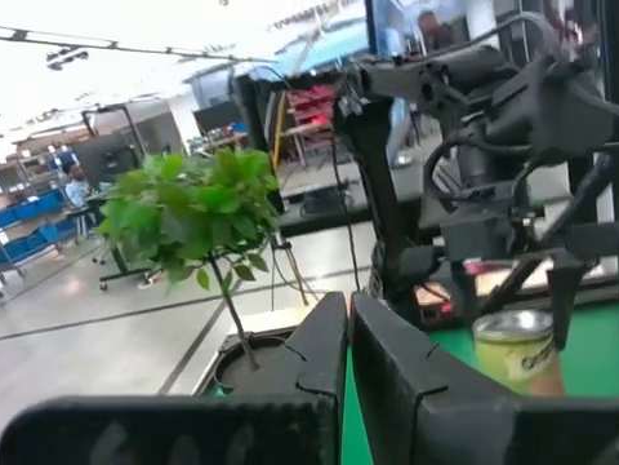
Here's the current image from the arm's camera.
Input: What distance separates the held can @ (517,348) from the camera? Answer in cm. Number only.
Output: 34.5
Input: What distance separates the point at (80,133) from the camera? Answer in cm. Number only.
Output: 517.1
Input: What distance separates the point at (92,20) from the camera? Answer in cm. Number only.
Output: 398.1
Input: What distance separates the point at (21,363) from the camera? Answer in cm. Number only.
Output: 332.7
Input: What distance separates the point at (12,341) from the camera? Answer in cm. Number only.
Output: 384.5
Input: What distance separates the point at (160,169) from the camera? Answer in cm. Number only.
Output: 49.0
